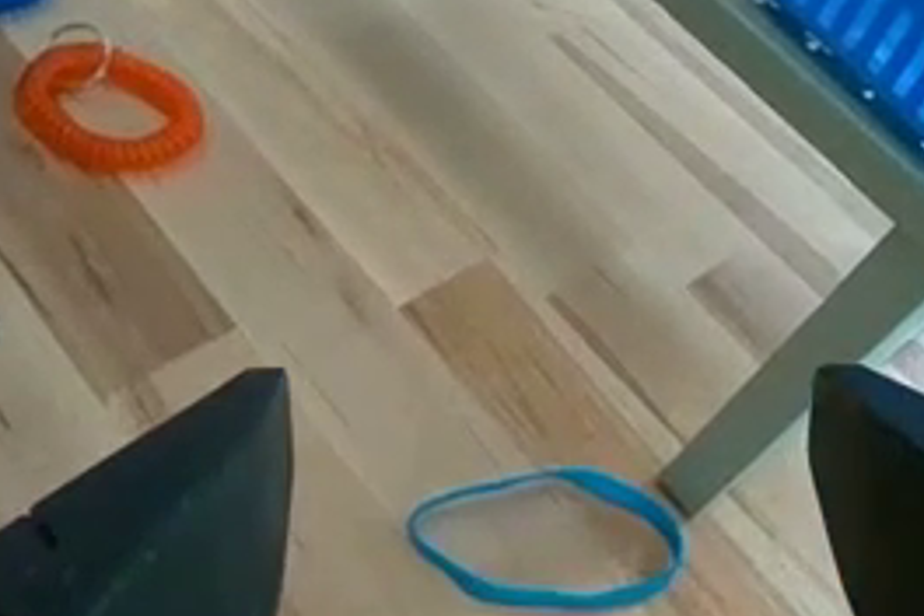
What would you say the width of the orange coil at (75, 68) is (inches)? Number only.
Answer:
2.2
